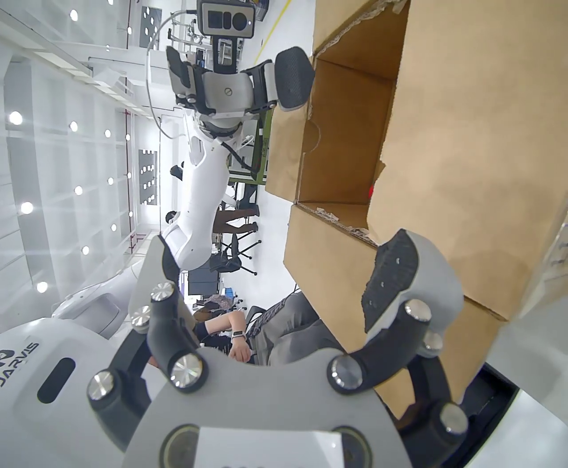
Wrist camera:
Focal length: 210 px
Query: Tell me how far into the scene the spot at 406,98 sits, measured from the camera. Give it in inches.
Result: 6.5 inches
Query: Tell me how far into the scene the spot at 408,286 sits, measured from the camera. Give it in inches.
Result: 2.8 inches
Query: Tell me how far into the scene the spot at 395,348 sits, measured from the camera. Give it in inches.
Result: 2.4 inches
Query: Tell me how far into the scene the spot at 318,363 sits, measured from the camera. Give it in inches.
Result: 2.4 inches
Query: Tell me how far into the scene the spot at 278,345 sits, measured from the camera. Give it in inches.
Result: 36.6 inches
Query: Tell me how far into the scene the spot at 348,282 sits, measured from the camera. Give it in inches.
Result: 9.2 inches
